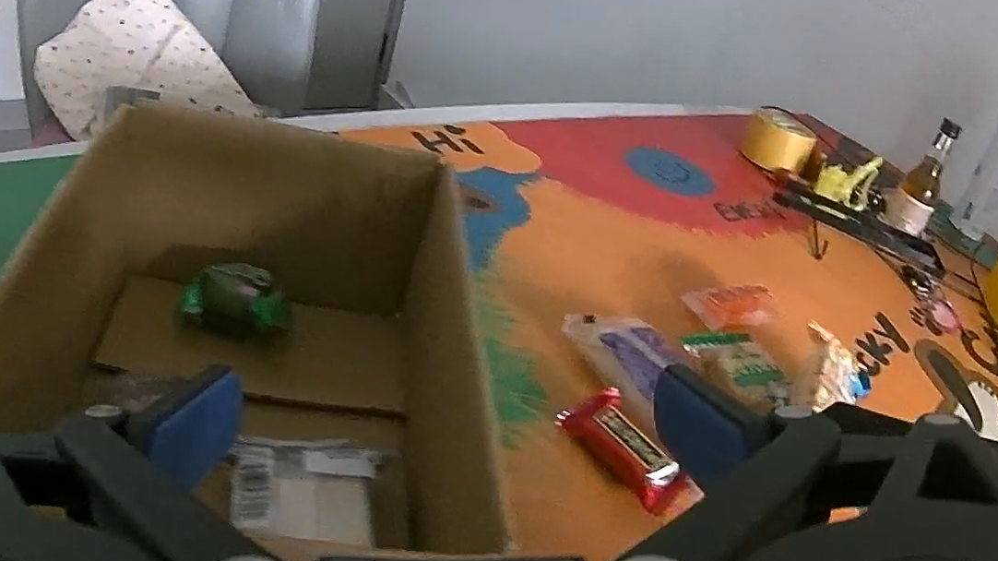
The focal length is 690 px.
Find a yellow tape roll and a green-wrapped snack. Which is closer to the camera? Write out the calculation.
Yellow tape roll: pixel (778, 140), depth ≈ 69.8 cm
Green-wrapped snack: pixel (236, 298), depth ≈ 29.3 cm
Comparison: 29.3 < 69.8
Closer: green-wrapped snack
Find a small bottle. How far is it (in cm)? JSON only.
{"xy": [931, 168], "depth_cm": 62.2}
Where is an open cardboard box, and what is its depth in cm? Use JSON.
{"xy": [291, 193], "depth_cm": 31.7}
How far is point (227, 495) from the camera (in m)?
0.245
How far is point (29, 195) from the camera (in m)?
0.375
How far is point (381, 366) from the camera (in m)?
0.327
